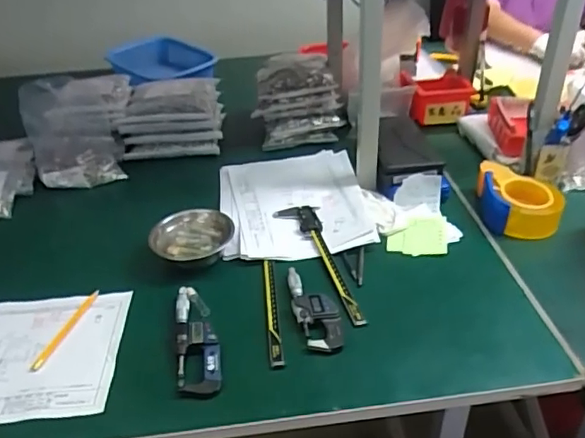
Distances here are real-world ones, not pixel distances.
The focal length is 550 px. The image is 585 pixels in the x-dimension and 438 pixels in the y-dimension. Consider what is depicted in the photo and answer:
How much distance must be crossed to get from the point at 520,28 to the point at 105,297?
4.049ft

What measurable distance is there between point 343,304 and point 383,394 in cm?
15.7

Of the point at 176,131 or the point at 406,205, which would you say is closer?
the point at 406,205

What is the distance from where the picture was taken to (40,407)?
0.635 metres

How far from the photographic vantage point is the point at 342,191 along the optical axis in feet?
3.095

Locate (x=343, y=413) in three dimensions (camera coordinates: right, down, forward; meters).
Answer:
(0.058, 0.220, 0.624)

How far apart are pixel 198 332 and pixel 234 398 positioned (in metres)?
0.104

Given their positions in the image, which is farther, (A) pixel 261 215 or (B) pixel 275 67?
(B) pixel 275 67

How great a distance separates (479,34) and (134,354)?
90.3cm

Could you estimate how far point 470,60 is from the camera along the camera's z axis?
118.0cm

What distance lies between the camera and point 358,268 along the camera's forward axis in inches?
31.45

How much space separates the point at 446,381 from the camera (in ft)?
2.076

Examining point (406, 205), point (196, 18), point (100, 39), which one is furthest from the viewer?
point (100, 39)

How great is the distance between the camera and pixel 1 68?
136.4cm

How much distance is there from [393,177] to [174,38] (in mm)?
629

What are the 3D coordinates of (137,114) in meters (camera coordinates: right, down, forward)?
(-0.278, -0.187, 0.990)

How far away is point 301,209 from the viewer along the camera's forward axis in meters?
0.909

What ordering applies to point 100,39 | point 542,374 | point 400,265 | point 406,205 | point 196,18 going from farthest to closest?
point 100,39, point 196,18, point 406,205, point 400,265, point 542,374

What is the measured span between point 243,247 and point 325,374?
250 millimetres

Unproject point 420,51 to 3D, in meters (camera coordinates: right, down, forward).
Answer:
(0.310, -0.404, 1.336)

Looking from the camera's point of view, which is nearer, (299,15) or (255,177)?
(255,177)

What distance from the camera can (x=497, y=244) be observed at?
0.848 metres

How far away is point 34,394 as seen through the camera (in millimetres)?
647
